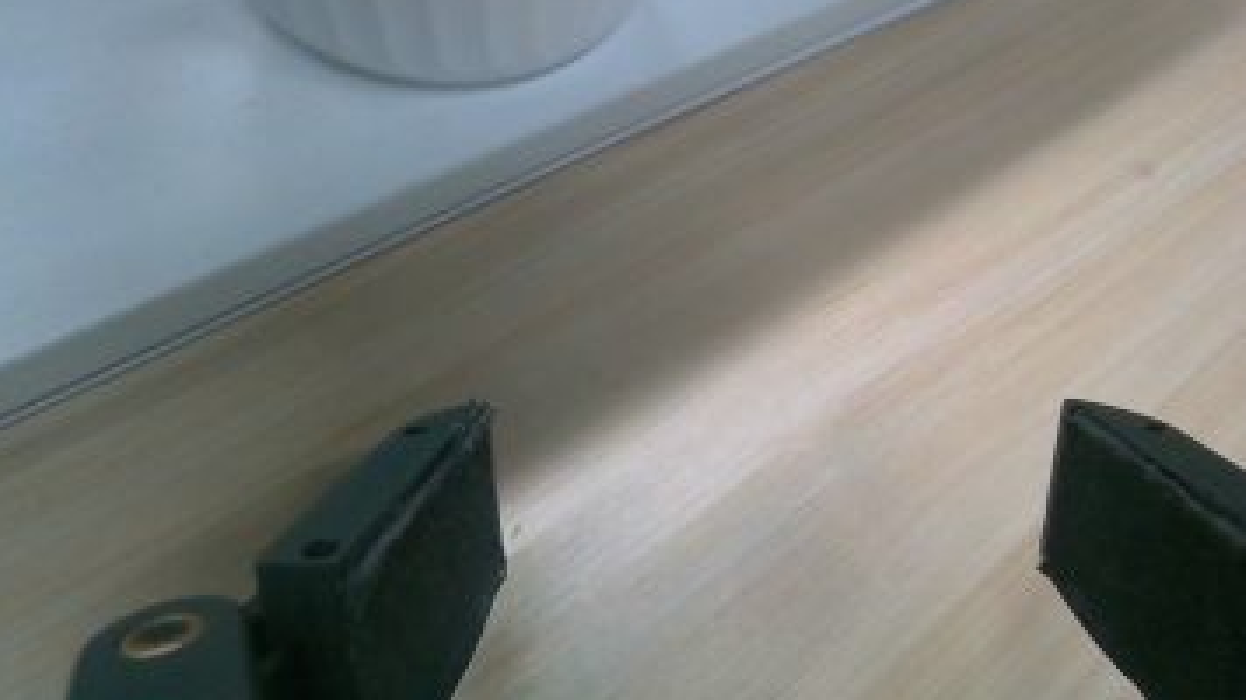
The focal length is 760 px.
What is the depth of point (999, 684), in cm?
12.4
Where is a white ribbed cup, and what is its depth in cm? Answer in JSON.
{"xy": [425, 29], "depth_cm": 13.5}
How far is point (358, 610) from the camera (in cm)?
6.4
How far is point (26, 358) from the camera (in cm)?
10.9
